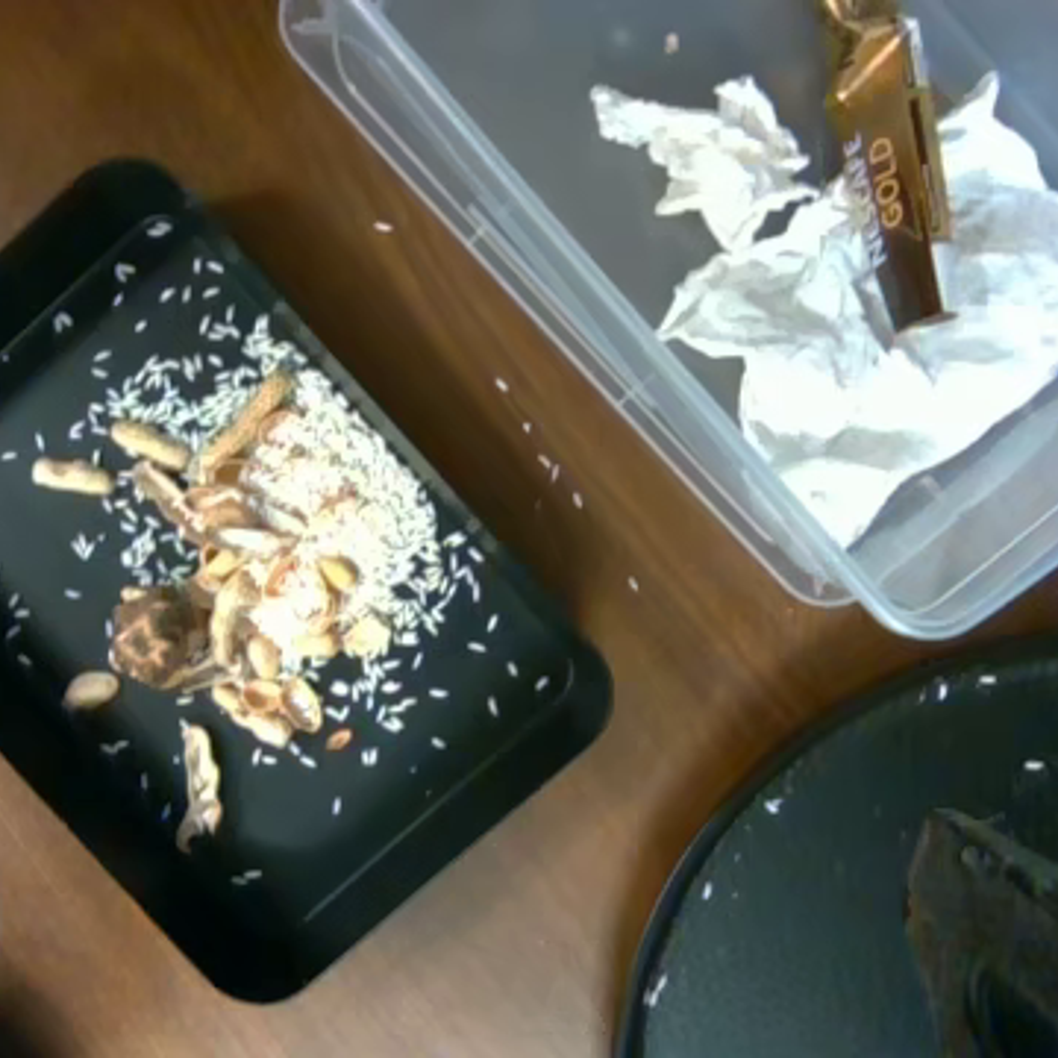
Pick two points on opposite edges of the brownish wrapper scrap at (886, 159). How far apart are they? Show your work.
Physical size ≈ 3.2 cm
Endpoints: (845, 169), (940, 148)
Size in pixels = √((940 − 845)² + (169 − 148)²) = 97 px
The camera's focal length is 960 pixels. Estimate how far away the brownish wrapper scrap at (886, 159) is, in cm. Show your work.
Depth = focal length × physical size / size in pixels = 960 × 3.2 / 97 = 31.7 cm
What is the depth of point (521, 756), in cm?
37.3
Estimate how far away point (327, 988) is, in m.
0.386
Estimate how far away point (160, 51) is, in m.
0.373
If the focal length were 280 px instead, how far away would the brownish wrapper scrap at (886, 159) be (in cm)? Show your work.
Depth = focal length × physical size / size in pixels = 280 × 3.2 / 97 = 9.2 cm
